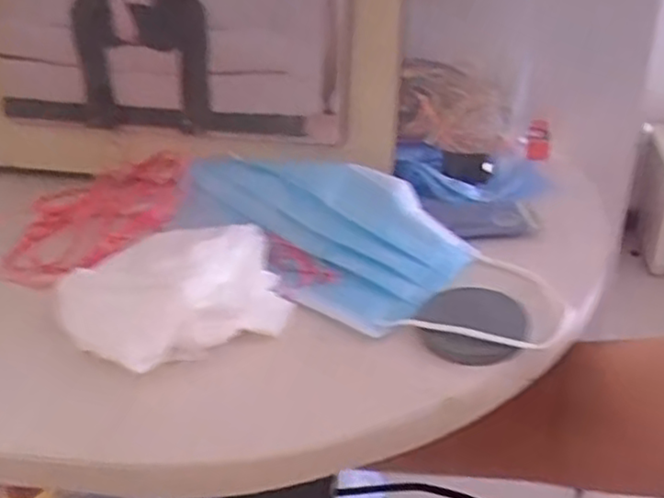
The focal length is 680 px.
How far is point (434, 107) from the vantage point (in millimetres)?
423

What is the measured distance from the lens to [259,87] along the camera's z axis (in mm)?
394

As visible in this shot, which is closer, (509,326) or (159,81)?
(509,326)

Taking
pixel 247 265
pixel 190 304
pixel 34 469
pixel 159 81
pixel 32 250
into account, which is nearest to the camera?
pixel 34 469

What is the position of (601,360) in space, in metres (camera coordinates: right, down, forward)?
(0.121, 0.050, 0.301)

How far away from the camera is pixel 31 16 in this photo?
0.429m

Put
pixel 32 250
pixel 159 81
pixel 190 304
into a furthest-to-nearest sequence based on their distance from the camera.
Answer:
1. pixel 159 81
2. pixel 32 250
3. pixel 190 304

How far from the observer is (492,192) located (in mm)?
390

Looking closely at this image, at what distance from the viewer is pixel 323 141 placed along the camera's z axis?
387mm

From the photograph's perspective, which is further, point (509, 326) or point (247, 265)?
point (247, 265)

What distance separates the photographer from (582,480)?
0.322 meters

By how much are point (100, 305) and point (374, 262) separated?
12.4 centimetres

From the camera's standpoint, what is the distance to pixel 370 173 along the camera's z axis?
35.5 centimetres

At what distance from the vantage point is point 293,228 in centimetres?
35.3

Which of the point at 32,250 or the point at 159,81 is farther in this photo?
the point at 159,81

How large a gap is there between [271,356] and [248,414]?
3.2cm

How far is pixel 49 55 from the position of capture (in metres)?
0.432

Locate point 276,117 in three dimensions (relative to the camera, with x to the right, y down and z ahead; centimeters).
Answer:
(-3.1, -7.5, 39.2)

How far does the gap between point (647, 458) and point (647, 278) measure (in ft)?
7.315

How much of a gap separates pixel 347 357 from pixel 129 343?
86mm

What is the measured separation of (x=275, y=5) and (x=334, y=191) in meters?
0.115

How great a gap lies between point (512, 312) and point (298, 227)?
0.118 m

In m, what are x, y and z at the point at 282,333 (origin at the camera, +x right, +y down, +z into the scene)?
(-0.021, 0.036, 0.294)
